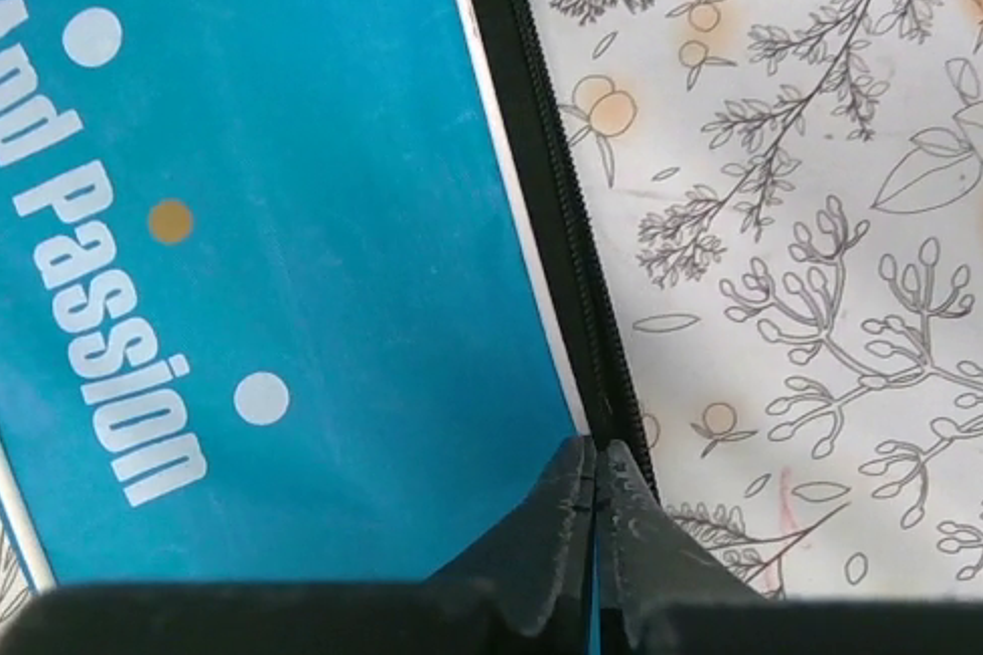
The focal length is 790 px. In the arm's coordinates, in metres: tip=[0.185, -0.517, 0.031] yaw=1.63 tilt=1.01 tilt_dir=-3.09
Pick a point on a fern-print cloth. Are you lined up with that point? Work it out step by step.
Fern-print cloth: pixel (903, 119)
Going straight down, the gripper lands at: (592, 460)
Offset right in the picture ~ 0.067 m
Offset up in the picture ~ 0.074 m
Picture right, in the arm's axes = (cos(yaw), sin(yaw)) = (cos(1.63), sin(1.63)) = (-0.059, 0.998)
Picture up, in the arm's axes = (-sin(yaw), cos(yaw)) = (-0.998, -0.059)
Move = offset right * picture right + offset up * picture up = 0.067 * (-0.059, 0.998) + 0.074 * (-0.998, -0.059) = (-0.078, 0.063) m
Goal = tip + move = (0.185, -0.517) + (-0.078, 0.063) = (0.107, -0.454) m
Length of the move = sqrt((-0.078)**2 + 0.063**2) = 0.100 m
Lined up (within 0.02 m)? 0.100 >= 0.02, so no
